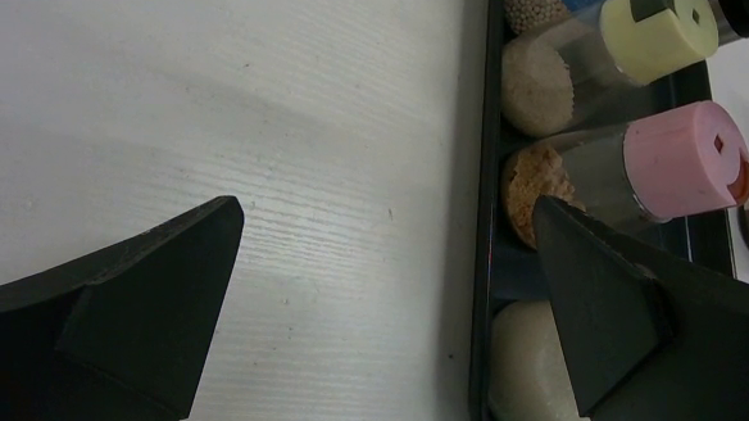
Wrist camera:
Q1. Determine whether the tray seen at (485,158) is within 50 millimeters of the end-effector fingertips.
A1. No

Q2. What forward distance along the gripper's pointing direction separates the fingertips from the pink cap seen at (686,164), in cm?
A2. Still 4.3 centimeters.

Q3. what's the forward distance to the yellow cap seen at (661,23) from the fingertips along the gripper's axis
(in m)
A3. About 0.102 meters, forward only.

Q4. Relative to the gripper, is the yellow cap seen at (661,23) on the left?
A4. No

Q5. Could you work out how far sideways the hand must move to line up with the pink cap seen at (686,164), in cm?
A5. For the pink cap seen at (686,164): 12.2 centimeters to the right.

